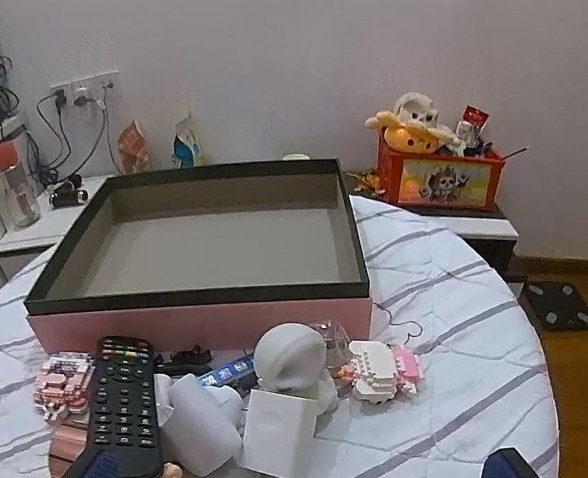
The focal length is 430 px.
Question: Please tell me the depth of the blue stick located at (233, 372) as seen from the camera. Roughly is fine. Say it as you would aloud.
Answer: Twenty-nine centimetres

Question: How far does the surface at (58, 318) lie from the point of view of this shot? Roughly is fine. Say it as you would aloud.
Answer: Thirty-one centimetres

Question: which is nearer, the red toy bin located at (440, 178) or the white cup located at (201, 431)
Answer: The white cup

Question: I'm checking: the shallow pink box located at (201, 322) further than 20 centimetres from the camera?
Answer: Yes

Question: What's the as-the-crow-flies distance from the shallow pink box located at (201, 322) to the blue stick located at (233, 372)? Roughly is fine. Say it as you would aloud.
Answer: Five centimetres

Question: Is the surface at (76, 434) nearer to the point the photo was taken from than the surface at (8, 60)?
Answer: Yes

